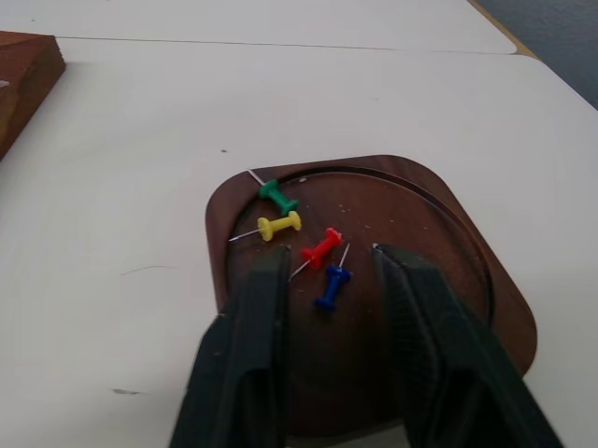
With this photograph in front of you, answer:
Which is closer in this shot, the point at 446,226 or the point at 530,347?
the point at 530,347

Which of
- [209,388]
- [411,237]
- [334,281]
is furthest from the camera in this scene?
[411,237]

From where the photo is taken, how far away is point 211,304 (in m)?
0.115

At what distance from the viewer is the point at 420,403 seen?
64mm

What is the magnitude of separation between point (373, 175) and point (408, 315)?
9.8cm

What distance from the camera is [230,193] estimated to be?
0.458 feet

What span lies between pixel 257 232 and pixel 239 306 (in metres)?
0.065

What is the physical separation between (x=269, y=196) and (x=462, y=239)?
0.244ft

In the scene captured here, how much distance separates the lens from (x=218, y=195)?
0.139 meters

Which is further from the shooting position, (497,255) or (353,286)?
(497,255)

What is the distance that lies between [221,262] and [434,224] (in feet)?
0.269

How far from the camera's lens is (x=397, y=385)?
7.1 centimetres

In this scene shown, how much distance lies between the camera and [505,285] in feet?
0.414

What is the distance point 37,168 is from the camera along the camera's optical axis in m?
0.151

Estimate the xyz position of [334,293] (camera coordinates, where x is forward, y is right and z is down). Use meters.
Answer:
(0.103, 0.012, 0.019)

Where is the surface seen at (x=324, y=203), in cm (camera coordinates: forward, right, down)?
(14.2, 1.2, -0.8)

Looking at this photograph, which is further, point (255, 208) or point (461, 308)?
point (255, 208)

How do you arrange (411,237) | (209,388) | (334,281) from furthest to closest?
(411,237), (334,281), (209,388)

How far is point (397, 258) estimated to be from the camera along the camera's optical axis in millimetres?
81

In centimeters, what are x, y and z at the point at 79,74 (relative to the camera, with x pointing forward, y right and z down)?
(19.4, -11.3, -8.0)

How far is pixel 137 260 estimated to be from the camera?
0.122 metres

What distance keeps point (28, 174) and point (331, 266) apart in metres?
0.129
